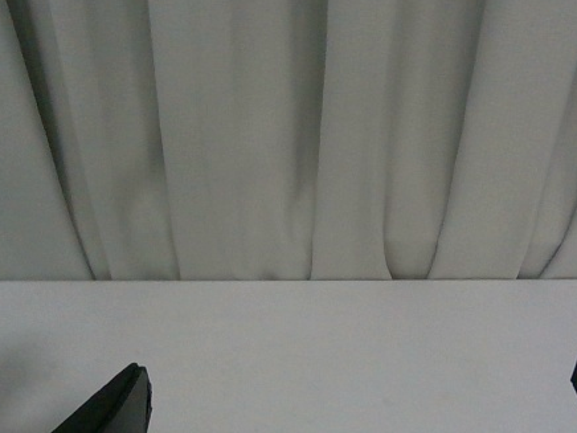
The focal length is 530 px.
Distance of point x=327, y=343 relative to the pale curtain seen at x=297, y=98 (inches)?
9.0 in.
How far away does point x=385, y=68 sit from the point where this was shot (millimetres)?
428 mm.
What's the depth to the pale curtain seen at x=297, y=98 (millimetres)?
468 mm.
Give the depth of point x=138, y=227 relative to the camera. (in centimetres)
55.1 cm.
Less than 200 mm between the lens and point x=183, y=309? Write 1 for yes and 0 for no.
0
